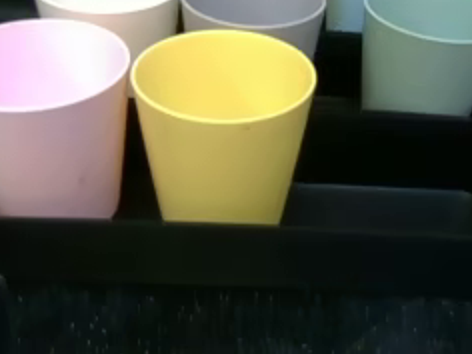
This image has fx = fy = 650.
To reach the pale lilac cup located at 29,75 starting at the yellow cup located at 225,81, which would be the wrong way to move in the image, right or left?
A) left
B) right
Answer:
B
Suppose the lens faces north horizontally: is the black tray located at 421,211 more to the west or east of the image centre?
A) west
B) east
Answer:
B
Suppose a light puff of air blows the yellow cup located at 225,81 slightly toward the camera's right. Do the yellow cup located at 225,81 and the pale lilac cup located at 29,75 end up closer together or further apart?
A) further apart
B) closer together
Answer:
A
